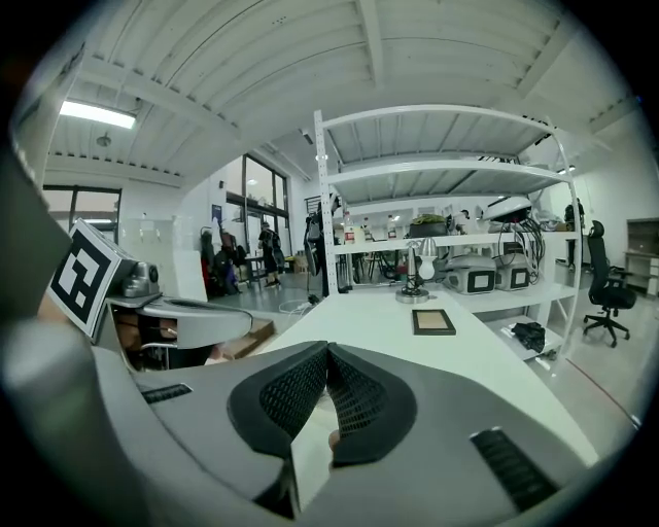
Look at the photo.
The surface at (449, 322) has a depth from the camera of 350 millimetres.
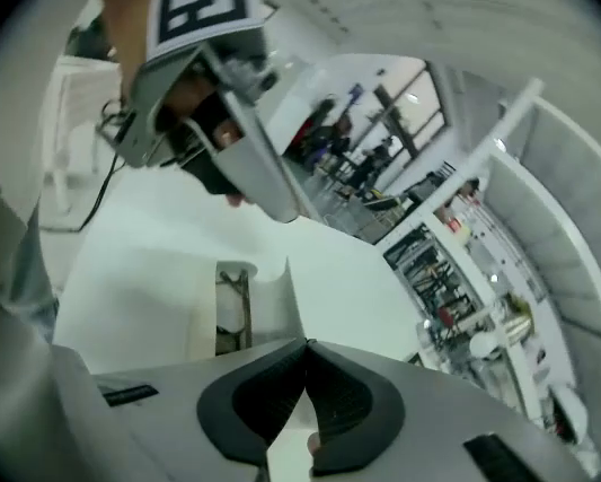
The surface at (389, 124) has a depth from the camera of 3586 millimetres.
